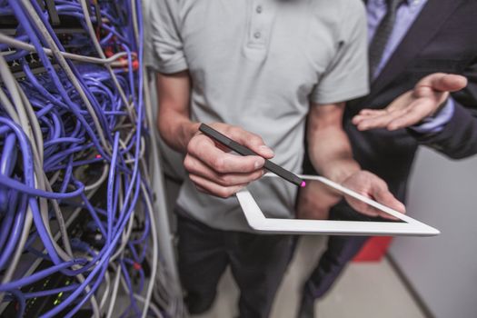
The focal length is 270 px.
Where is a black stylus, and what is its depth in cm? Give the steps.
Position in the image: (251, 153)
Opposite edges: (200, 126), (305, 184)
Size in pixels = sqrt((305 - 200)^2 + (184 - 126)^2) = 120 px
Actual size ≈ 14.4 cm
Depth = focal length * actual size / size in pixels = 270 * 14.4 / 120 = 32.4 cm
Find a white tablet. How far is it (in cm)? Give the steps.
Position in the image: (320, 224)
Opposite edges: (238, 199), (438, 230)
Size in pixels = sqrt((438 - 238)^2 + (230 - 199)^2) = 202 px
Actual size ≈ 22.3 cm
Depth = focal length * actual size / size in pixels = 270 * 22.3 / 202 = 29.8 cm
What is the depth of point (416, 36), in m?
0.470
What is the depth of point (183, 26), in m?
0.446
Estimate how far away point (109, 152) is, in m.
0.365
